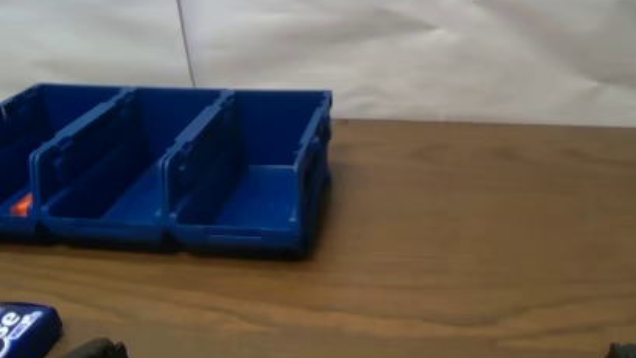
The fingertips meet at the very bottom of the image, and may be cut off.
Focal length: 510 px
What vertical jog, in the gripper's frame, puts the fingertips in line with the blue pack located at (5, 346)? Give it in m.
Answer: For the arm to point straight at the blue pack located at (5, 346), its up/down shift in the tool frame is 0.136 m down.
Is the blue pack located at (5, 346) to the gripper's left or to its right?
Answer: In the photo, the blue pack located at (5, 346) is found to the left of the gripper.
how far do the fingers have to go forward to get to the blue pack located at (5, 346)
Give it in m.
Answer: The blue pack located at (5, 346) lies ahead of the gripper tips, along the gripper axis, by 0.128 m.
